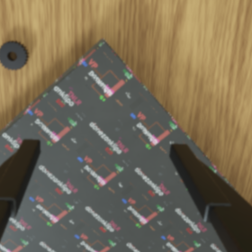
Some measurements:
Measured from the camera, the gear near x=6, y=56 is 0.168 meters away.
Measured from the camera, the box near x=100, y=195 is 0.210 meters away.
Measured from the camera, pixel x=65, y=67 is 0.184 meters away.
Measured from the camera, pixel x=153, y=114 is 0.187 meters away.
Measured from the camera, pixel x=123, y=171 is 0.204 meters away.
